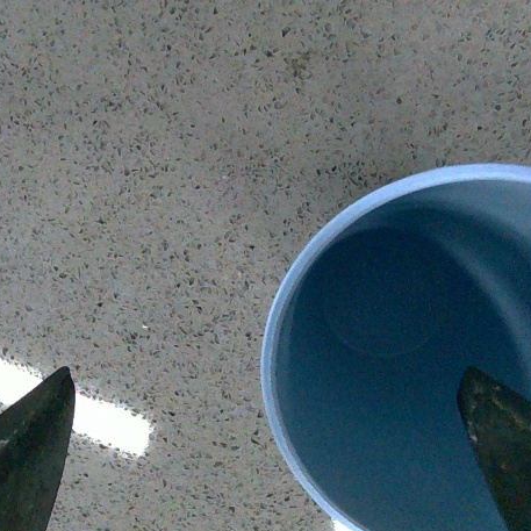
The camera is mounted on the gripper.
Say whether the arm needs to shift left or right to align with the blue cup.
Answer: Right.
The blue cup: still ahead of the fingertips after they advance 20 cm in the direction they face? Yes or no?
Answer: No.
